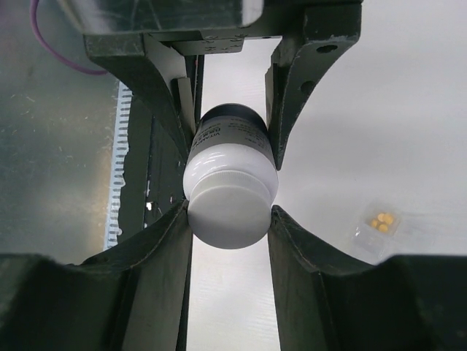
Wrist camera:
Prompt: how far is it the white cap at column 229, row 208 to the small bottle at column 230, row 182
[centimetres]
Response: 1.2cm

Prompt: I'm curious how wide the white cap at column 229, row 208 is. [centimetres]
Response: 3.7cm

Prompt: Judging by the image, how wide do you think the small bottle at column 230, row 182 is? [centimetres]
Response: 4.7cm

Prompt: What distance is the white cap at column 229, row 208 from the camera at? [centimetres]
Response: 12.7cm

